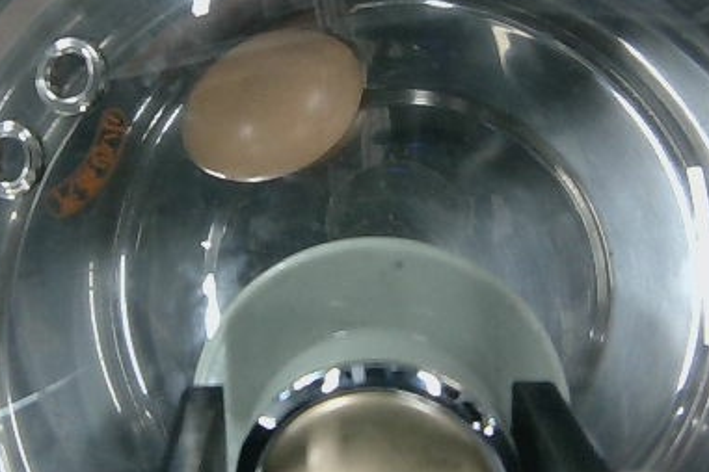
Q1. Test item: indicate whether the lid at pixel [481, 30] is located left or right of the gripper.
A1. right

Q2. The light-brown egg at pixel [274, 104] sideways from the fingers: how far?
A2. left 2.0 centimetres

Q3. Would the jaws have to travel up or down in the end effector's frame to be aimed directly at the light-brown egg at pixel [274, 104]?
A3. up

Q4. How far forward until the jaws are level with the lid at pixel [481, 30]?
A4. 7.5 centimetres

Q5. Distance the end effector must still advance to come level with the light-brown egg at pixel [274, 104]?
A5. 8.5 centimetres

